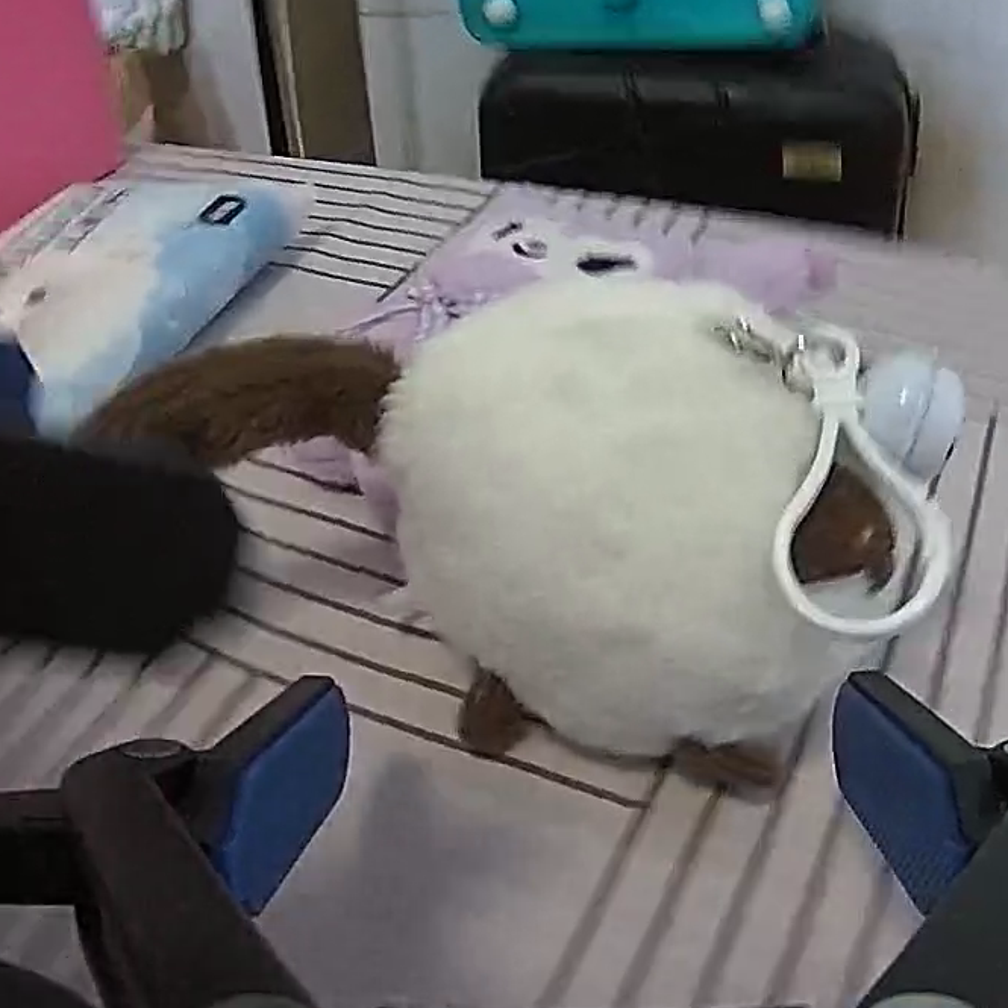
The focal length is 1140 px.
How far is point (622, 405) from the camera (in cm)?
16.0
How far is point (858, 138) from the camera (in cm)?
84.1
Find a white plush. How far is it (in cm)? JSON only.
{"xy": [588, 464], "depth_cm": 15.8}
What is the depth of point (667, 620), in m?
0.15
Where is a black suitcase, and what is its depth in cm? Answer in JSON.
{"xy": [808, 135], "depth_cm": 84.5}
